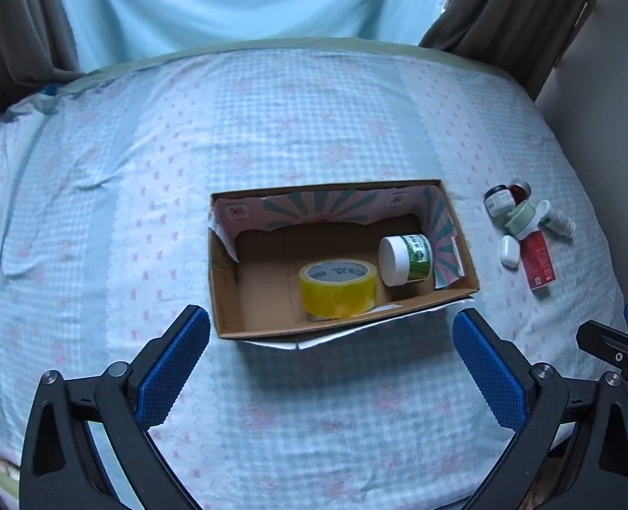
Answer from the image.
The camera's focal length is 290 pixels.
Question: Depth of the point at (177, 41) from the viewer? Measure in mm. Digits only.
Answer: 686

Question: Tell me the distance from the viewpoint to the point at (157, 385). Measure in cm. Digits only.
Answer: 7.5

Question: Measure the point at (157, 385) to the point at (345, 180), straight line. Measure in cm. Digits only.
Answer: 42.4

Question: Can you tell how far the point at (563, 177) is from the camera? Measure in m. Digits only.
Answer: 0.507

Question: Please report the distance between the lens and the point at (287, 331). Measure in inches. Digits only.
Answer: 11.1

